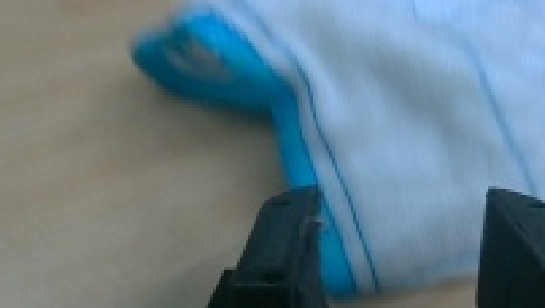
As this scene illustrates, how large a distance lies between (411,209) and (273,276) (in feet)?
0.22

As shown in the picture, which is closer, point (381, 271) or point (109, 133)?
point (381, 271)

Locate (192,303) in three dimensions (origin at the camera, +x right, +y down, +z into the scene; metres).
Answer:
(-0.017, 0.033, 0.130)

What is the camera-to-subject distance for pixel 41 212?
142 millimetres

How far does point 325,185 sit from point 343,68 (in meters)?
0.03

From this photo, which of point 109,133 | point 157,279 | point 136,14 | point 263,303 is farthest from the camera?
point 136,14

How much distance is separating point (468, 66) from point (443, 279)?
0.06 metres

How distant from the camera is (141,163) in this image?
152mm

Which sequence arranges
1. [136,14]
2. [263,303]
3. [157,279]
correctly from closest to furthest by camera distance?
[263,303] < [157,279] < [136,14]

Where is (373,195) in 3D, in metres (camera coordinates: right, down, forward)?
(0.025, 0.010, 0.141)

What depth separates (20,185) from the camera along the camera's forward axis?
146 mm

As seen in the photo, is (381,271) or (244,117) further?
(244,117)

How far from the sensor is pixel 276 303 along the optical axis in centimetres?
7.4

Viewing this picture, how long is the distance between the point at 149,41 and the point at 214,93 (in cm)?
2.0

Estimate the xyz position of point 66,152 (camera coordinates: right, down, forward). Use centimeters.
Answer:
(-5.0, 0.0, 15.3)

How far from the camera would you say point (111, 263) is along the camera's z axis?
13.5 cm

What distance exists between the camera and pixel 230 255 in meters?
0.14

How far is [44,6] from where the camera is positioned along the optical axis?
0.18 m

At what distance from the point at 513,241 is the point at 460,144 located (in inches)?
2.71

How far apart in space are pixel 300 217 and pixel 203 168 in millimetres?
63

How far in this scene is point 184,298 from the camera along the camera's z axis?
0.13 metres

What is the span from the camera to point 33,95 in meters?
0.16

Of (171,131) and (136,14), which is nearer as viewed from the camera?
(171,131)
